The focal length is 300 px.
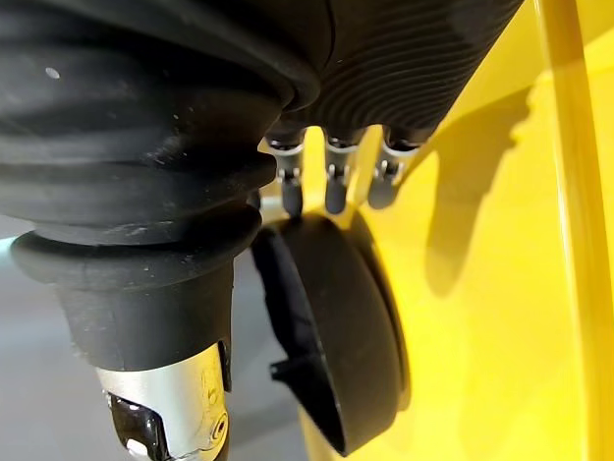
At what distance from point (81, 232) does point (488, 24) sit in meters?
0.094

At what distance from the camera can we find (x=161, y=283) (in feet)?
0.185

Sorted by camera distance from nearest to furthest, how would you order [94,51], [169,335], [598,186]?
1. [94,51]
2. [169,335]
3. [598,186]

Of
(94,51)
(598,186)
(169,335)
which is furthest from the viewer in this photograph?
(598,186)

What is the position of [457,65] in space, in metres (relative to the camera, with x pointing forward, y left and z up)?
(0.077, -0.037, 0.041)

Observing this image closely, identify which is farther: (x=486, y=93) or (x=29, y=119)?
(x=486, y=93)

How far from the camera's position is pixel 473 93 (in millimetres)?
119

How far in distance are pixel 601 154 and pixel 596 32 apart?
3.4 cm

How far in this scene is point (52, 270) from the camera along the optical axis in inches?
2.14

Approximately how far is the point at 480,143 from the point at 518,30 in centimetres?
3.7

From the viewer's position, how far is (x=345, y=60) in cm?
7.3

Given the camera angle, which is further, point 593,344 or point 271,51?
point 593,344

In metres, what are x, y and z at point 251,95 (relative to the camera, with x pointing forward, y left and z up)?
(0.055, 0.010, 0.024)

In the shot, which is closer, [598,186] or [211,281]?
[211,281]

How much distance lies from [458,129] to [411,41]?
0.071 meters

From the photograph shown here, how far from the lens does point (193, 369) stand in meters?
0.070

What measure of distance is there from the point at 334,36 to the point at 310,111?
1.20 inches

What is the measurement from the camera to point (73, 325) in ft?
0.202

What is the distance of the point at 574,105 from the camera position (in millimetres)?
93

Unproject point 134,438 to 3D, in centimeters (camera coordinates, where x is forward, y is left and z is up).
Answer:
(7.1, 4.3, -5.2)

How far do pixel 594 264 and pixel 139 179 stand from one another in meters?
0.131

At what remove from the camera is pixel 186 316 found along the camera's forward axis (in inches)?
2.55

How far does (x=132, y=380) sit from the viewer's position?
6.6cm
